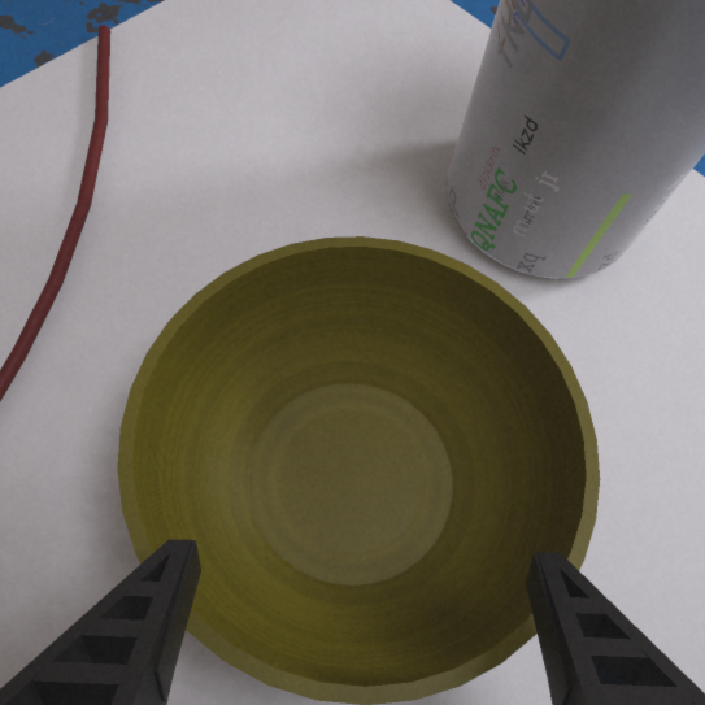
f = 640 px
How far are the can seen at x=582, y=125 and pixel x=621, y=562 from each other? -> About 4.4 inches
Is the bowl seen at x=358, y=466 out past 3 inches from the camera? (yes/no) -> Yes
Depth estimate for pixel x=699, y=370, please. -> About 7.8 inches
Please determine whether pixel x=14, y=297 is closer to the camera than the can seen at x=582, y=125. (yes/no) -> No
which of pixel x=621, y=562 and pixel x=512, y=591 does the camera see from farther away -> Pixel x=621, y=562
